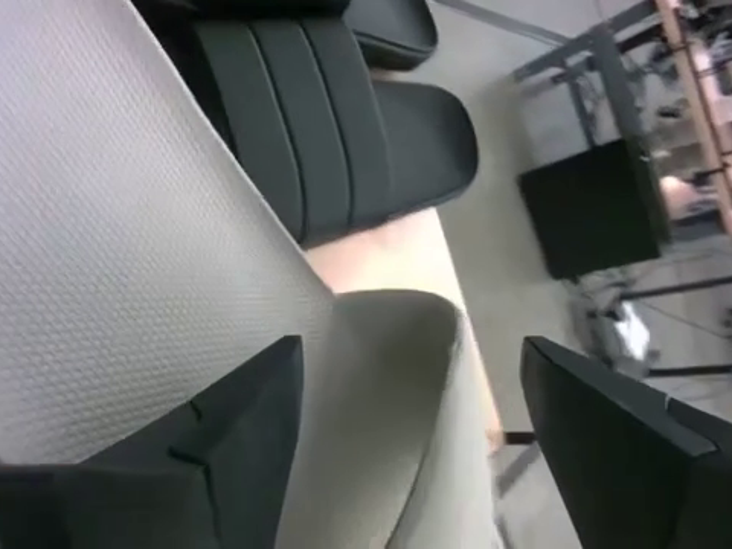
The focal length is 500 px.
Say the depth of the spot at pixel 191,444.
roughly 6.3cm
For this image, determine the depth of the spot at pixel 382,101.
roughly 29.6cm
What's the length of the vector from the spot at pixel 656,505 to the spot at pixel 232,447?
roughly 5.7cm
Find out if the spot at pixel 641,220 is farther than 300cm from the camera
no
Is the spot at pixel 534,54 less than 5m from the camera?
yes
